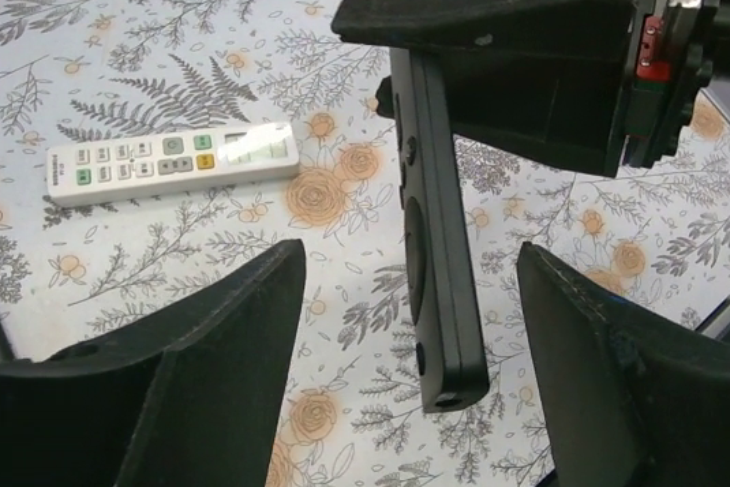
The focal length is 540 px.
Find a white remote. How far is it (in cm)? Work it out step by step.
Pixel: (156, 165)
Endpoints: (168, 134), (175, 191)
Apparent size = √((175 − 168)² + (191 − 134)²) = 57 px
Real size ≈ 3.6 cm
Depth = focal length × real size ÷ apparent size = 540 × 3.6 ÷ 57 = 34.1 cm
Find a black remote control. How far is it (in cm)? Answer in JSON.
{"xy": [452, 364], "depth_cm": 10.2}
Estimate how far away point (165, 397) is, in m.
0.07
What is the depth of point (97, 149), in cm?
32.5
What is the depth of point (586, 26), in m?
0.12
